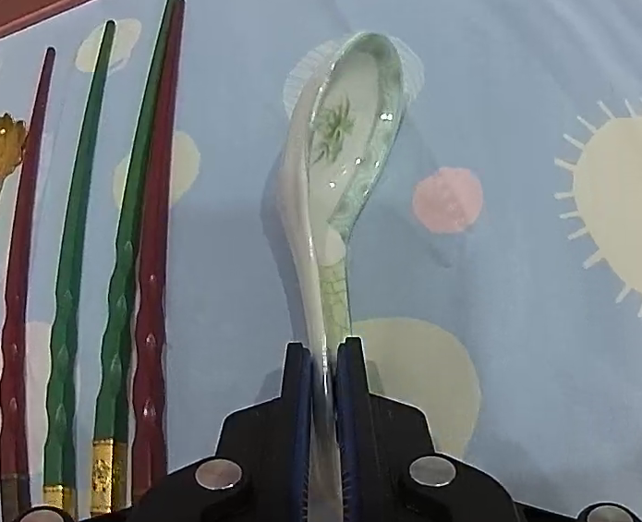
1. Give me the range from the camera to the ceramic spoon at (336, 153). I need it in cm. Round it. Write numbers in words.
Sixteen centimetres.
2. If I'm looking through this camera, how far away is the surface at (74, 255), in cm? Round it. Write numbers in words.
Seventeen centimetres.
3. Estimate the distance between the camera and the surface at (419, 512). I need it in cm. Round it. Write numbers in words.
Seven centimetres.
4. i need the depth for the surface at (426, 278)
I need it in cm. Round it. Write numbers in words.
Fourteen centimetres.
